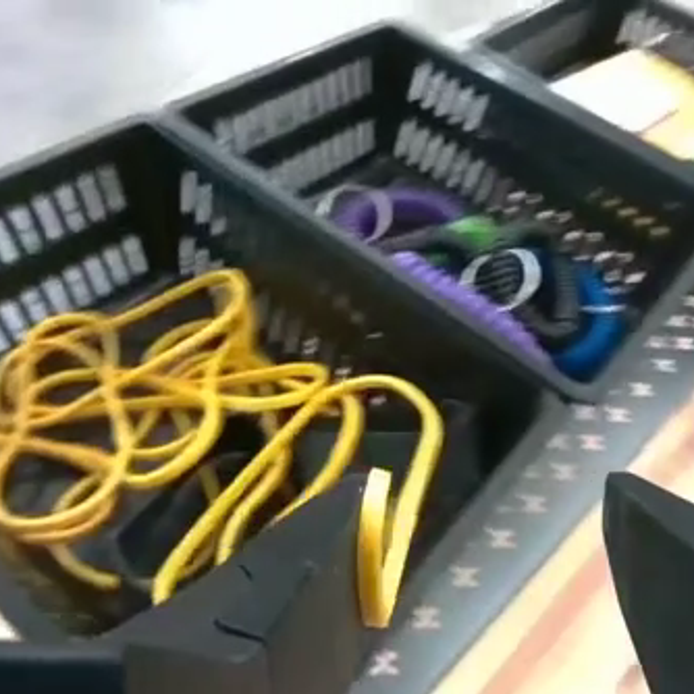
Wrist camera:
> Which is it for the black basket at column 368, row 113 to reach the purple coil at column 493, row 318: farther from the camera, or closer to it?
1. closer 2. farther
1. closer
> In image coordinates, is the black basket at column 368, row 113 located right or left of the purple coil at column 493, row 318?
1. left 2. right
1. left
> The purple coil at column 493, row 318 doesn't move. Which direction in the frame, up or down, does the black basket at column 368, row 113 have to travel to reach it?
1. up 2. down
2. down
